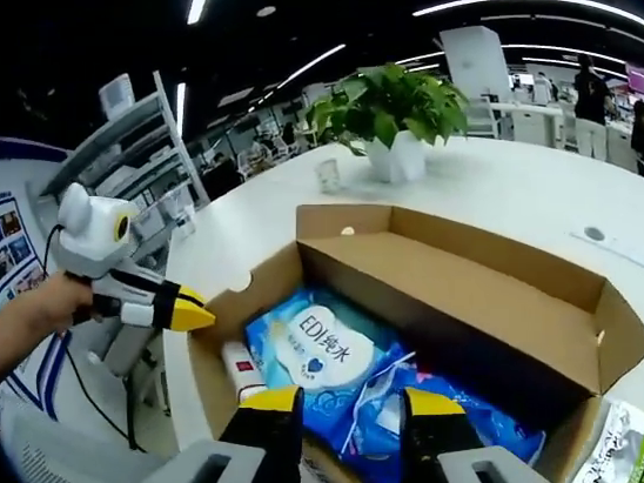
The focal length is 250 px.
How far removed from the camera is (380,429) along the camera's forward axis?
105 millimetres

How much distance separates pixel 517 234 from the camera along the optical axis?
0.915 feet

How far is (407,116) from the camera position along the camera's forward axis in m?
0.450

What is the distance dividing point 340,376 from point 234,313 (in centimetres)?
13.4

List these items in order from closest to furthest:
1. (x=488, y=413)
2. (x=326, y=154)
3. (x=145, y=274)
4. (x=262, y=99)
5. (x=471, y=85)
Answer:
(x=488, y=413)
(x=145, y=274)
(x=326, y=154)
(x=471, y=85)
(x=262, y=99)

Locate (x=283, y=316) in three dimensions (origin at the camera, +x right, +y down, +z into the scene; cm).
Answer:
(-4.3, 8.1, 26.2)

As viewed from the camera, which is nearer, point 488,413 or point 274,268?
point 488,413

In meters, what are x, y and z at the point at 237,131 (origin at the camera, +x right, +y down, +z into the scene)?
(-2.124, -2.776, 5.526)

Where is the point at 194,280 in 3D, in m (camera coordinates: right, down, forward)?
(-0.301, 0.081, 0.525)

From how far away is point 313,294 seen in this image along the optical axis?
278mm

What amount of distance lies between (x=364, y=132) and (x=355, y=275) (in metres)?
0.416

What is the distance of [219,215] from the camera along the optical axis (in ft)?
3.214

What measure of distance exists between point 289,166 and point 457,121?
1.074m

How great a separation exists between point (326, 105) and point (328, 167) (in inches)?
7.08

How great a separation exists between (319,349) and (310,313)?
5.2cm

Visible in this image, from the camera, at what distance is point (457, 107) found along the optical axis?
0.434 meters

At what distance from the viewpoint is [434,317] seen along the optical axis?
135 millimetres

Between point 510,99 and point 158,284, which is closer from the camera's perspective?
point 158,284

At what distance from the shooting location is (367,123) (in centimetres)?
48.6

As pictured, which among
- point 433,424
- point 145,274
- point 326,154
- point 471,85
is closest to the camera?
point 433,424

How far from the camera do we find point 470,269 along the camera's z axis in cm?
21.7

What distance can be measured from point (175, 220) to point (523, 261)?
42.25 inches

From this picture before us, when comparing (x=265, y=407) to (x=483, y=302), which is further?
(x=483, y=302)
